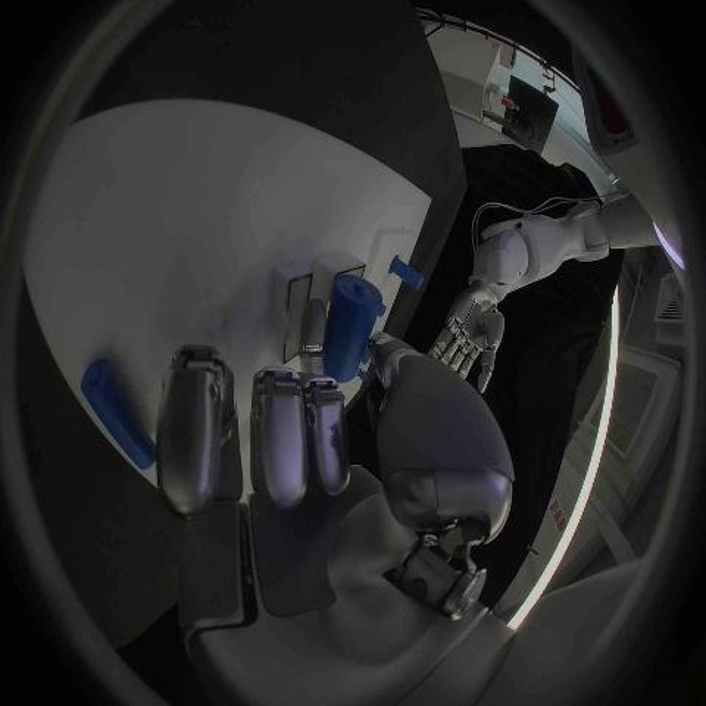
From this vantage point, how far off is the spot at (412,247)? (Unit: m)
It's roughly 0.298m from the lens.

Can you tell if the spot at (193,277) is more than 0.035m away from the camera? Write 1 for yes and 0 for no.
1

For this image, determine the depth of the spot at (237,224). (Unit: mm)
About 74mm from the camera.

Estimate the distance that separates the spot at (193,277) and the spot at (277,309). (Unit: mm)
Best guess: 55mm.

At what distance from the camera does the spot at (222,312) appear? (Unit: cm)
Roughly 8.9cm from the viewpoint.

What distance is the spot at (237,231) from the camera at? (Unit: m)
I'd estimate 0.076m.

